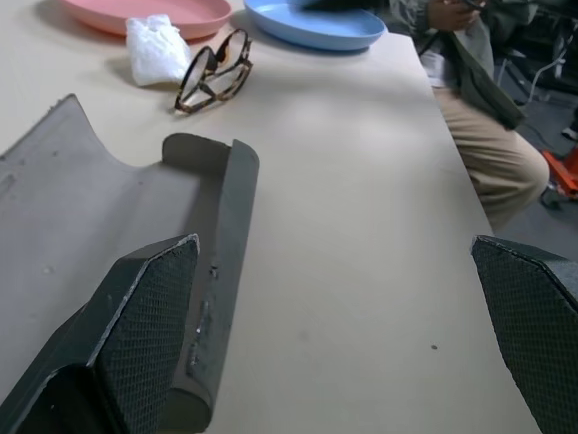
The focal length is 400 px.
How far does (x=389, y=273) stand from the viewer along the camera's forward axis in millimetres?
205

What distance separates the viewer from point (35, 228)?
174 millimetres

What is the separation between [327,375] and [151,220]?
111 mm

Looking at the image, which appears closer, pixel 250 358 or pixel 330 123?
pixel 250 358

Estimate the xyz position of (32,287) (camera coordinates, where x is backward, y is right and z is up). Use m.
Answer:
(-0.158, -0.102, -0.028)

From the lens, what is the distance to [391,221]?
238 mm

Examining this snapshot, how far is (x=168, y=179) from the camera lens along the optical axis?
0.737ft

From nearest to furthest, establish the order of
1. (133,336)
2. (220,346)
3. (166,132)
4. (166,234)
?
1. (133,336)
2. (220,346)
3. (166,234)
4. (166,132)

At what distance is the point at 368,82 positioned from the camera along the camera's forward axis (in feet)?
1.34

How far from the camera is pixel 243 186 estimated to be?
19.9 centimetres

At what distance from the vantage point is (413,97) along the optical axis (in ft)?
1.32

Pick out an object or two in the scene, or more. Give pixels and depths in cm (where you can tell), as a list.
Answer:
- white cloth [157,49]: 31.4 cm
- glasses [217,68]
- open case [87,274]: 16.8 cm

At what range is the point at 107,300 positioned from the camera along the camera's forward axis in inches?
2.57

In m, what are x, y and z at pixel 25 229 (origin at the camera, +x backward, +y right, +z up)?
(-0.169, -0.112, -0.005)

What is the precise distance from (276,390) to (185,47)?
28.8cm

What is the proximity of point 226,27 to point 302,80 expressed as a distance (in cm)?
15.7

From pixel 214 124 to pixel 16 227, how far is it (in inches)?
6.10

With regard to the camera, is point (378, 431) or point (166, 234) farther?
point (166, 234)
